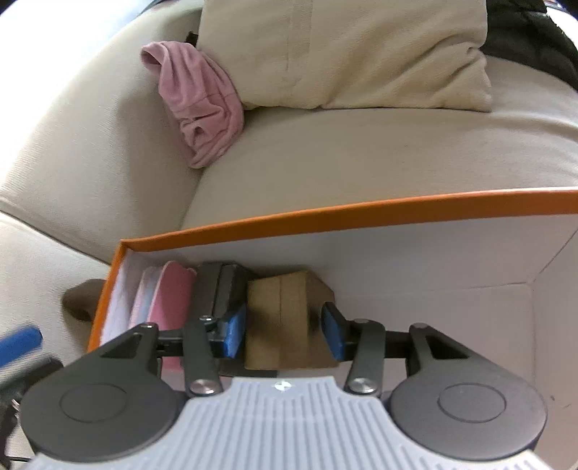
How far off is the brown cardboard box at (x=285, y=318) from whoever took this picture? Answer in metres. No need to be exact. Somewhere near 0.13 metres.
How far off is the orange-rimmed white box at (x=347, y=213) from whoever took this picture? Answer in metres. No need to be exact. Somewhere near 0.11 metres.
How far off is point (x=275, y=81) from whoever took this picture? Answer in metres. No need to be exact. Somewhere near 0.28 metres.
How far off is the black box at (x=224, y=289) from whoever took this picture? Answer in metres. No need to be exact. Somewhere near 0.15 metres.
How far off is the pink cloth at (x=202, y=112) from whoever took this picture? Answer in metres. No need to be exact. Somewhere near 0.31 metres.
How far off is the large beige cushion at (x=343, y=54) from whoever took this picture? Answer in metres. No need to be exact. Somewhere near 0.23 metres.
